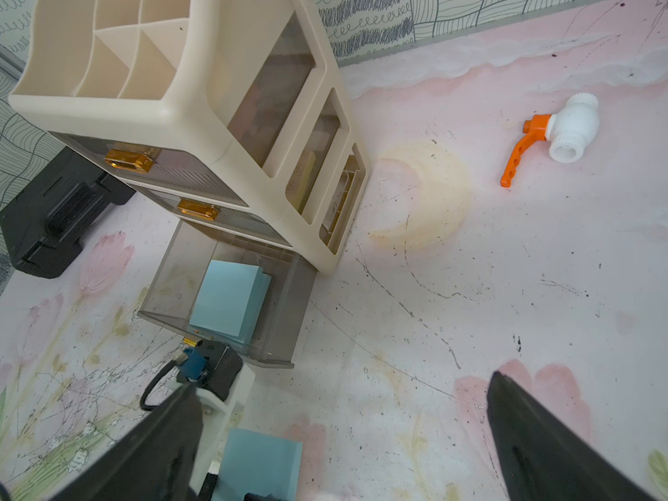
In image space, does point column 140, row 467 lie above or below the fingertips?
In the frame, point column 140, row 467 is below the fingertips.
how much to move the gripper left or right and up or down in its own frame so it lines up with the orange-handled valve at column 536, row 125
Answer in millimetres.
The gripper should go 217 millimetres to the right and 30 millimetres up.
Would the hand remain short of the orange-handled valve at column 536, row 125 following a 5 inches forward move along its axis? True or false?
True.
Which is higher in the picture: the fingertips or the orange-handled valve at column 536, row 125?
In the picture, the orange-handled valve at column 536, row 125 appears higher than the fingertips.
